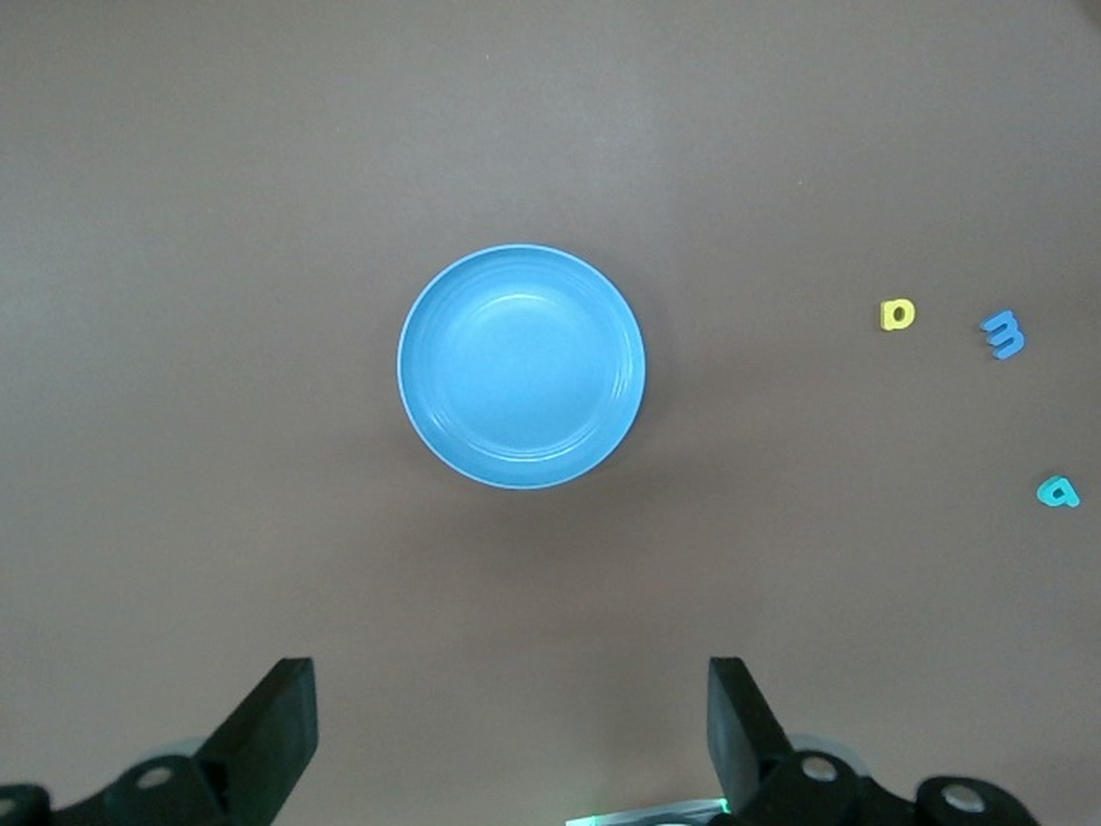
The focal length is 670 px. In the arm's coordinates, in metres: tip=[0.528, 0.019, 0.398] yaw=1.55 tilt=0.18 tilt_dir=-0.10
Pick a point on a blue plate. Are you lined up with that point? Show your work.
Blue plate: at (522, 360)
Going straight down, the gripper lands at: (550, 368)
Error right in the image ≈ -0.022 m
Error up in the image ≈ 0.007 m
Image right, in the arm's axes = (cos(yaw), sin(yaw)) = (cos(1.55), sin(1.55)) = (0.021, 1.000)
Image up, in the arm's axes = (-sin(yaw), cos(yaw)) = (-1.000, 0.021)
Move = error right × image right + error up × image up = -0.022 × (0.021, 1.000) + 0.007 × (-1.000, 0.021) = (-0.007, -0.022) m
Target = tip + move = (0.528, 0.019) + (-0.007, -0.022) = (0.521, -0.003) m
Distance to move = √((-0.007)² + (-0.022)²) = 0.023 m
Lined up (within 0.02 m)? 0.023 ≥ 0.02, so no
